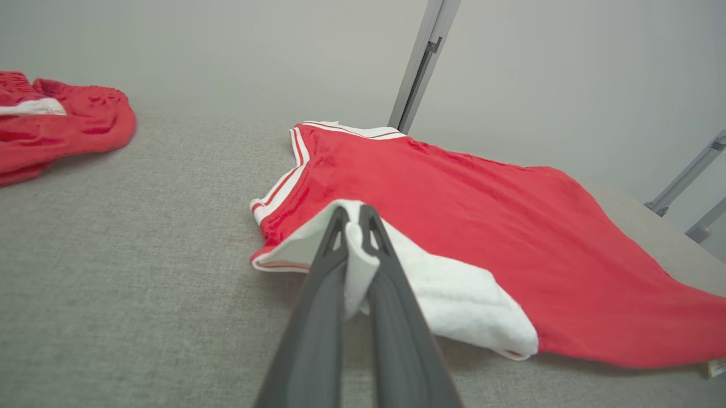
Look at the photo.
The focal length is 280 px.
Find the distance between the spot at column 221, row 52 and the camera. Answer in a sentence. Seen from the camera, the spot at column 221, row 52 lies at a depth of 0.585m.
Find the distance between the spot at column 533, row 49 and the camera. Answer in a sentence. The depth of the spot at column 533, row 49 is 0.654m.
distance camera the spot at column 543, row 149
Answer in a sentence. The distance from the camera to the spot at column 543, row 149 is 0.834m.
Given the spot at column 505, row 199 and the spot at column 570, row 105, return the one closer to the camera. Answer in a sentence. For the spot at column 505, row 199 versus the spot at column 570, row 105, closer to the camera is the spot at column 505, row 199.
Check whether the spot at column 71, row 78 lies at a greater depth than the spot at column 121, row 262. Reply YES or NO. YES
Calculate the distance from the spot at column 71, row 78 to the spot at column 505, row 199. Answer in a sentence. The vector from the spot at column 71, row 78 to the spot at column 505, row 199 has a length of 0.886m.
